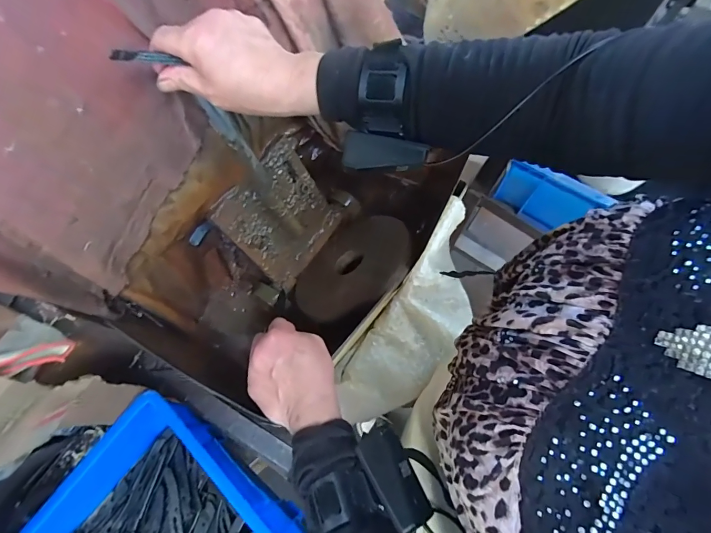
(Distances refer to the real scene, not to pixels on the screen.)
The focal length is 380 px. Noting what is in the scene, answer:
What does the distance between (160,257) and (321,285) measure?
0.219m

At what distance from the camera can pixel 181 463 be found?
53.2cm

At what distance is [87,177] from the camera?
329 millimetres

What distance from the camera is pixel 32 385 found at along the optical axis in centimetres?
34.3

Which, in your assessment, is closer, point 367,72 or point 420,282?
point 367,72

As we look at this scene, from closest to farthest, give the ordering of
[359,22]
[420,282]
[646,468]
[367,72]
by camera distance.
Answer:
[646,468]
[367,72]
[359,22]
[420,282]

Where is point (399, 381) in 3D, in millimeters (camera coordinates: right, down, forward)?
(63, 165, 535)

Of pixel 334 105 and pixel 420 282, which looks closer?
pixel 334 105

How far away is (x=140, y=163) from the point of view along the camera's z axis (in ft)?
1.157

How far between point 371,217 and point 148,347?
0.367 meters

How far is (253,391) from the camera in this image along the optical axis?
1.226 ft

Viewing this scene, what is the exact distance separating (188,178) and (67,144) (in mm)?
108

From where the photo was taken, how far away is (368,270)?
20.65 inches

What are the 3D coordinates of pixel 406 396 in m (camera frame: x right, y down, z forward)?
(0.073, 0.185, 0.537)

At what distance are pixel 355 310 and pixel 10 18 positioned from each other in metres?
0.415

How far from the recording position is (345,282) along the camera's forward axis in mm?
530

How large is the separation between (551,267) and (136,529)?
0.616 meters

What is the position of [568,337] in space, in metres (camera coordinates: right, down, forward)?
(0.118, 0.040, 0.208)

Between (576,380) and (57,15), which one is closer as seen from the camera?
(576,380)

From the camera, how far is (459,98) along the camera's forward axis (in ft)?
0.933

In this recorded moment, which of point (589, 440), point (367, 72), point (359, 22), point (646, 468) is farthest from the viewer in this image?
point (359, 22)

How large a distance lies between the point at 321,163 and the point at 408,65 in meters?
0.369

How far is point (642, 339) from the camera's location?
7.34 inches
